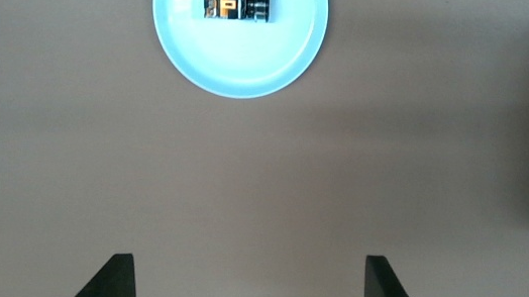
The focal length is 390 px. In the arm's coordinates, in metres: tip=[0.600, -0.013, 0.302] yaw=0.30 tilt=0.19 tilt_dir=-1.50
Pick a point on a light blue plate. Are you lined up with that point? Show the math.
Light blue plate: pixel (282, 64)
Spot straight below the gripper: (277, 110)
Offset right in the picture ~ 0.007 m
Offset up in the picture ~ 0.055 m
Picture right, in the arm's axes = (cos(yaw), sin(yaw)) = (cos(0.30), sin(0.30)) = (0.955, 0.296)
Picture up, in the arm's axes = (-sin(yaw), cos(yaw)) = (-0.296, 0.955)
Move = offset right * picture right + offset up * picture up = 0.007 * (0.955, 0.296) + 0.055 * (-0.296, 0.955) = (-0.010, 0.055) m
Goal = tip + move = (0.600, -0.013) + (-0.010, 0.055) = (0.590, 0.042) m
Length of the move = sqrt((-0.010)**2 + 0.055**2) = 0.056 m
Lined up (within 0.02 m)? 0.056 >= 0.02, so no
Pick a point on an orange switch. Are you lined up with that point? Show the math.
Orange switch: pixel (236, 5)
Spot straight below the gripper: (277, 110)
Offset right in the picture ~ -0.037 m
Offset up in the picture ~ 0.117 m
Picture right, in the arm's axes = (cos(yaw), sin(yaw)) = (cos(0.30), sin(0.30)) = (0.955, 0.296)
Picture up, in the arm's axes = (-sin(yaw), cos(yaw)) = (-0.296, 0.955)
Move = offset right * picture right + offset up * picture up = -0.037 * (0.955, 0.296) + 0.117 * (-0.296, 0.955) = (-0.070, 0.101) m
Goal = tip + move = (0.600, -0.013) + (-0.070, 0.101) = (0.530, 0.088) m
Length of the move = sqrt((-0.070)**2 + 0.101**2) = 0.123 m
Lined up (within 0.02 m)? 0.123 >= 0.02, so no
